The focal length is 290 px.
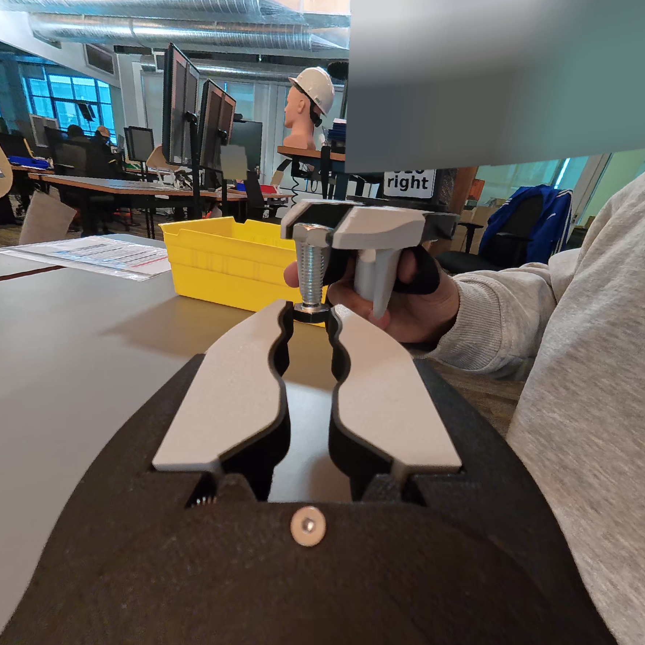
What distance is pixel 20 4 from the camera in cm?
420.5

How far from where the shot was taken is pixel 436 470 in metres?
0.063

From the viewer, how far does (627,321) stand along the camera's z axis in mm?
189

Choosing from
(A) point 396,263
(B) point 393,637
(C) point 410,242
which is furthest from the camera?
(A) point 396,263

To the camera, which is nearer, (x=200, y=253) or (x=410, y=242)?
(x=410, y=242)

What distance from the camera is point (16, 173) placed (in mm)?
3081

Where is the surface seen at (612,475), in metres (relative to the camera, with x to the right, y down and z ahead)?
(0.162, 0.085, 0.169)

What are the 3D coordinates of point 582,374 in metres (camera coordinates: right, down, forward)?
(0.174, 0.034, 0.202)

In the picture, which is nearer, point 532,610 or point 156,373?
point 532,610

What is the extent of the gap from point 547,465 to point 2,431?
368 millimetres

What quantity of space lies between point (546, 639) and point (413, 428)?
0.121 ft

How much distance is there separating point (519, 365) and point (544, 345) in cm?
6.8

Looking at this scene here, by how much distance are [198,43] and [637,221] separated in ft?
21.588

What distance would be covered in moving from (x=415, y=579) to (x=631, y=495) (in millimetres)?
197

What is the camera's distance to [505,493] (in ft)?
0.194

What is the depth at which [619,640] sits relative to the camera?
0.139m

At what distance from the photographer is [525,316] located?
294 millimetres

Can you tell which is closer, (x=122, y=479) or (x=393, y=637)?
(x=393, y=637)

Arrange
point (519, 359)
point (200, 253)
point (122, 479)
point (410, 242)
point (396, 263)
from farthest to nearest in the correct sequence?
point (200, 253)
point (519, 359)
point (396, 263)
point (410, 242)
point (122, 479)

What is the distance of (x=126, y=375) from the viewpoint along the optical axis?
0.264 m

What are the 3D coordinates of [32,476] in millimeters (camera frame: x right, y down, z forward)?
(-175, 92, 169)

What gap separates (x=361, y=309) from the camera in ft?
0.683

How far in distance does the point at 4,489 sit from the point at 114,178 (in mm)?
4285
